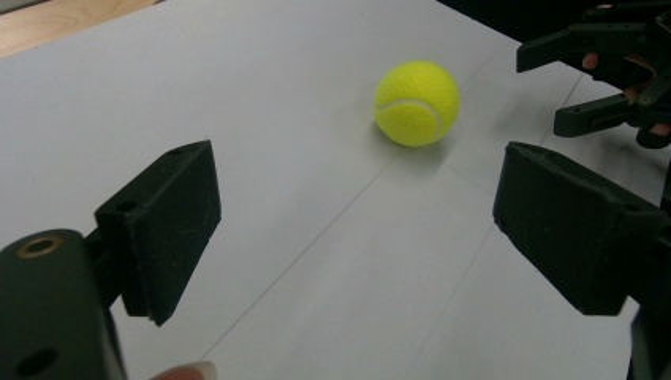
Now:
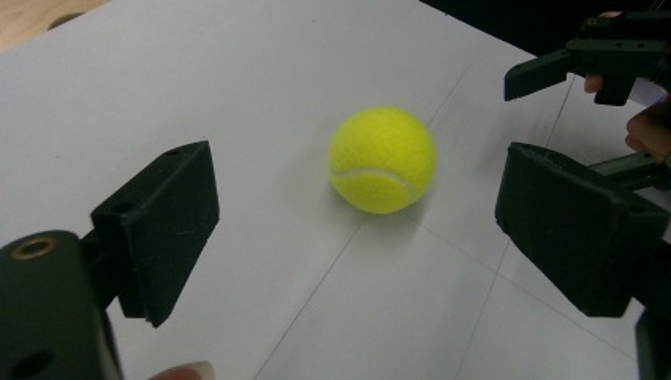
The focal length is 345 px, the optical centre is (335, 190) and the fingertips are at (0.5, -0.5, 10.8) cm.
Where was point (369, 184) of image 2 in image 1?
[407, 111]
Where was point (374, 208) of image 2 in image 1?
[408, 138]
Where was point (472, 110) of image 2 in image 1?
[490, 89]
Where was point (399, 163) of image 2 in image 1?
[432, 96]
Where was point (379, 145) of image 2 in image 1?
[417, 81]
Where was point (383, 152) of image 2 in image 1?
[420, 87]
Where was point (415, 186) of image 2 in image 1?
[443, 117]
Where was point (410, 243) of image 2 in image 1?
[433, 178]
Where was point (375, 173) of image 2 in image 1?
[412, 102]
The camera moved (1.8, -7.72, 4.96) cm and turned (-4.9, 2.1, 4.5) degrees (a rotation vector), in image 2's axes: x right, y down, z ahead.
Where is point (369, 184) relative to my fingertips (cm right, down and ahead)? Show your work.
Match in image 1: (407, 111)
Lens distortion: small
Corrected for the turn = (407, 111) rotated by (4.9, -2.1, -4.5) degrees = (388, 75)
Disparity in y = 75 - 184 = -109 px
Pixels from centre = 75 - 190 = -115 px
Depth = (focal length · move down - pixels from centre · move ahead) / disparity = (345 · (-7.72) - (-115) · 4.96) / (-109) = (-2663.4 - (-570.4)) / (-109) = -2093 / (-109) = 19.2 cm
Right of the camera = (x - centre x) · depth / focal length = (369 - 335) · 19.2 / 345 = 1.9 cm
Down from the camera = (y - centre y) · depth / focal length = (184 - 190) · 19.2 / 345 = -0.3 cm
From the fingertips = (right, down, depth) - fingertips = (1.9, -0.3, 19.2) - (0.5, -0.5, 10.8) = (1.4, 0.2, 8.4) cm
If I closed now, would that point be between the fingertips? no
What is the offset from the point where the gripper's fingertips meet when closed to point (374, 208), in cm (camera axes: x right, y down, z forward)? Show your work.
Match in image 1: (408, 138)
Lens distortion: small
Corrected for the turn = (408, 138) rotated by (4.9, -2.1, -4.5) degrees = (391, 103)
Disparity in y = 103 - 208 = -105 px
Pixels from centre = 103 - 190 = -87 px
Depth = (focal length · move down - pixels from centre · move ahead) / disparity = (345 · (-7.72) - (-87) · 4.96) / (-105) = (-2663.4 - (-431.52)) / (-105) = -2231.88 / (-105) = 21.3 cm
Right of the camera = (x - centre x) · depth / focal length = (374 - 335) · 21.3 / 345 = 2.4 cm
Down from the camera = (y - centre y) · depth / focal length = (208 - 190) · 21.3 / 345 = 1.1 cm
From the fingertips = (right, down, depth) - fingertips = (2.4, 1.1, 21.3) - (0.5, -0.5, 10.8) = (1.9, 1.6, 10.5) cm
If I closed now, would that point be between the fingertips? no
